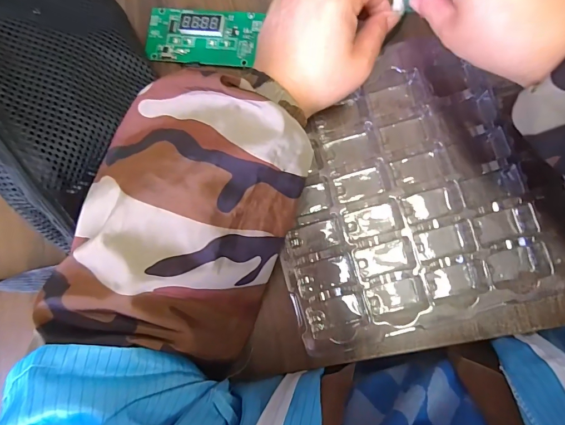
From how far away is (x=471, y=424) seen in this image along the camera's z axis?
0.20 meters

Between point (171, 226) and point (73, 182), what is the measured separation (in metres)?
0.09

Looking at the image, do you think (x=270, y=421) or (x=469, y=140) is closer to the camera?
(x=270, y=421)

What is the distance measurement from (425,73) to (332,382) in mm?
245

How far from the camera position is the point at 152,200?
204 millimetres

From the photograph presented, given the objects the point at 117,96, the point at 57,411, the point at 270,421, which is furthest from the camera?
the point at 117,96

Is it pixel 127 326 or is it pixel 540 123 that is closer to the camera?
pixel 540 123

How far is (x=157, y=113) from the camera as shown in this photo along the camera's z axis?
0.760ft

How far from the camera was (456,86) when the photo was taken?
26.9 centimetres

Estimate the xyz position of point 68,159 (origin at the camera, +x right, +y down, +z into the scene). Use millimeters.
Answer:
(-139, -34, 234)

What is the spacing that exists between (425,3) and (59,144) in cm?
25.6

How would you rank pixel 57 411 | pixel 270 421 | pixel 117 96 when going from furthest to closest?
1. pixel 117 96
2. pixel 270 421
3. pixel 57 411

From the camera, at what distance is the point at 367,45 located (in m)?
0.23

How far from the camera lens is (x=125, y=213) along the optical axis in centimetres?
20.5

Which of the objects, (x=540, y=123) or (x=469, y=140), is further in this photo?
(x=469, y=140)

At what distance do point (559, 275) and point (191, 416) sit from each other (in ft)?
0.90

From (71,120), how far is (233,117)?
11.0 centimetres

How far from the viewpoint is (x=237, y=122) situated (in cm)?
21.0

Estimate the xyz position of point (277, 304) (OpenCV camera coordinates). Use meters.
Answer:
(-0.004, 0.074, 0.282)

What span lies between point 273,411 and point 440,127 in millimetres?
237

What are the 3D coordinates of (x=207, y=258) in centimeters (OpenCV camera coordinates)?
(-4.4, 2.7, 21.0)

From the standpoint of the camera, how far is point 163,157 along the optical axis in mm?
208

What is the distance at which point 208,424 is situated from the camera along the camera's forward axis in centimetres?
19.6
